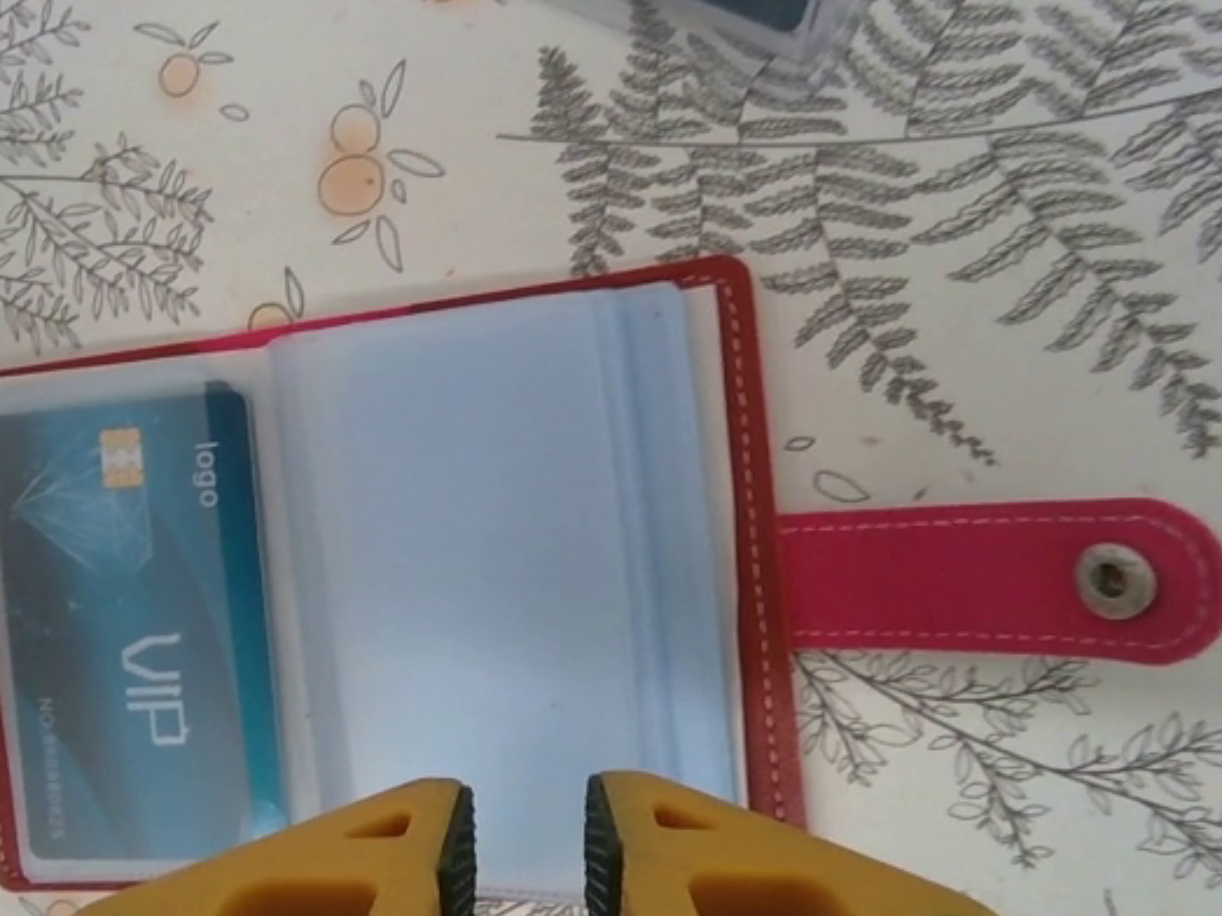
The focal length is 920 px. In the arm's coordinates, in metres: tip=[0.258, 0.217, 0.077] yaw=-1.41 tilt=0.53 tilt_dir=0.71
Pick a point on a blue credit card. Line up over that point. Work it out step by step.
Blue credit card: at (127, 501)
Spot straight below the gripper: (637, 689)
Error right in the picture ~ -0.095 m
Error up in the picture ~ 0.031 m
Picture right, in the arm's axes = (cos(yaw), sin(yaw)) = (cos(-1.41), sin(-1.41)) = (0.160, -0.987)
Picture up, in the arm's axes = (-sin(yaw), cos(yaw)) = (0.987, 0.160)
Move = error right * picture right + error up * picture up = -0.095 * (0.160, -0.987) + 0.031 * (0.987, 0.160) = (0.015, 0.099) m
New position = tip + move = (0.258, 0.217) + (0.015, 0.099) = (0.273, 0.316) m
Length of the move = sqrt(0.015**2 + 0.099**2) = 0.100 m
Lined up to begin with (within 0.02 m)? 0.100 >= 0.02, so no
